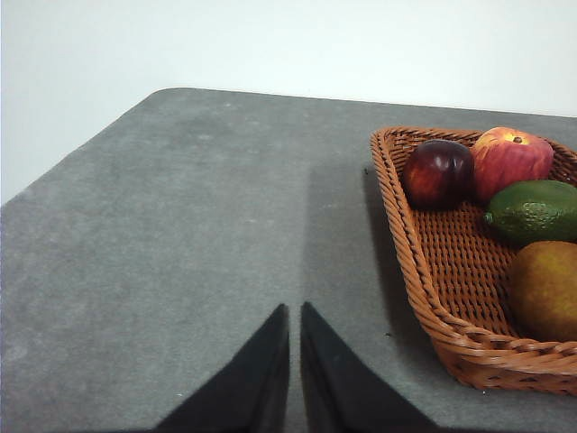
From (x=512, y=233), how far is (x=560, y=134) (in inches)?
15.60

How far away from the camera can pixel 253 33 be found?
65.6 centimetres

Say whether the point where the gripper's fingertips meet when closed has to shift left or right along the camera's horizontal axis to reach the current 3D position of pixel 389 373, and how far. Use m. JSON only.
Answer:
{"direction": "right", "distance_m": 0.054}

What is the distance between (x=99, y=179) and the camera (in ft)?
1.393

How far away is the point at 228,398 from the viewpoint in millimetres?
76

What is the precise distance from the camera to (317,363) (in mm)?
88

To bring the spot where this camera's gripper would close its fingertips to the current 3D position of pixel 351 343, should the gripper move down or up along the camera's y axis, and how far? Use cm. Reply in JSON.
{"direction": "down", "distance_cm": 5.1}

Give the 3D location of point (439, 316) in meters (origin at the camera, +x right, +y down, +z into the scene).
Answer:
(0.071, 0.049, 0.203)

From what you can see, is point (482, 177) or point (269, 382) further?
point (482, 177)

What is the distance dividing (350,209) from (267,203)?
0.269 feet

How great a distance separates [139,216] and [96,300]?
0.352ft

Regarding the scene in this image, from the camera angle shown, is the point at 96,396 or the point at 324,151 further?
the point at 324,151

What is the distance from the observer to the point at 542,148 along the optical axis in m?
0.359

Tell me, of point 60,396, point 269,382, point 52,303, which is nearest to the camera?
point 269,382

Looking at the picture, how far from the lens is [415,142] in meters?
0.424

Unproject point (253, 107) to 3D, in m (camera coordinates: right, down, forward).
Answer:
(-0.067, -0.176, 0.659)

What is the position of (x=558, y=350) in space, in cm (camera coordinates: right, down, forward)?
(12.1, 6.1, 18.8)

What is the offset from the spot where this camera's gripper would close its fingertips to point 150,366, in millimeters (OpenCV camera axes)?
(-85, 57, 116)

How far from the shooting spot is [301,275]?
315mm

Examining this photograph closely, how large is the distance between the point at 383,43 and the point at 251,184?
1.238 ft

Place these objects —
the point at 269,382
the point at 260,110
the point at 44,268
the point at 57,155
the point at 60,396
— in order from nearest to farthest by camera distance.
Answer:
the point at 269,382 → the point at 60,396 → the point at 44,268 → the point at 260,110 → the point at 57,155

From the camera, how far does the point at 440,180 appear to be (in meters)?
0.360

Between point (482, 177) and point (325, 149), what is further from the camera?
point (325, 149)

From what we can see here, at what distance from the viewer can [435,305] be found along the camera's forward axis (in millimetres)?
207

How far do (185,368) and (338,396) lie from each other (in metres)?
0.187

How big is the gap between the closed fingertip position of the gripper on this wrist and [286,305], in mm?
165

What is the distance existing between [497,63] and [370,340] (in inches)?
23.10
